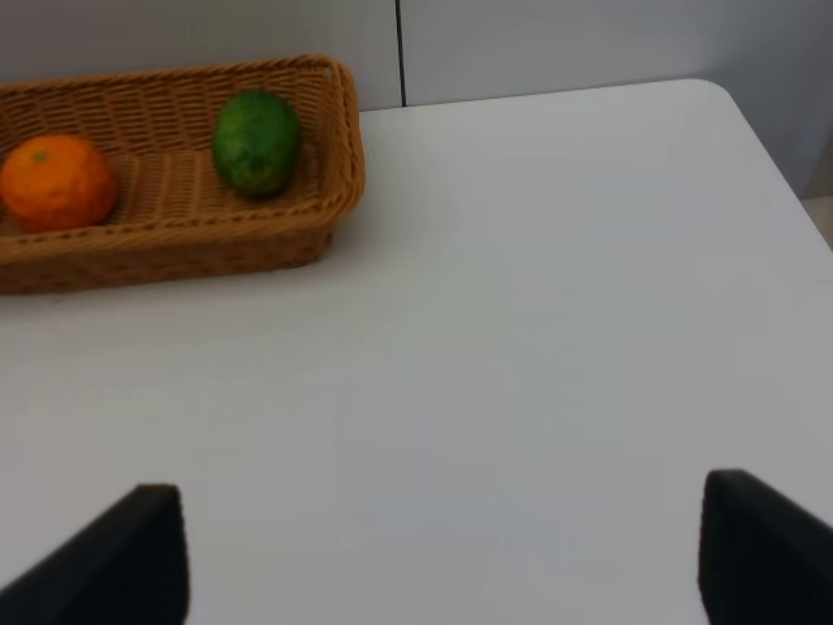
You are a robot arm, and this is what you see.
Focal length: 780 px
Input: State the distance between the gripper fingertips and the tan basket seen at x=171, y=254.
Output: About 391 mm.
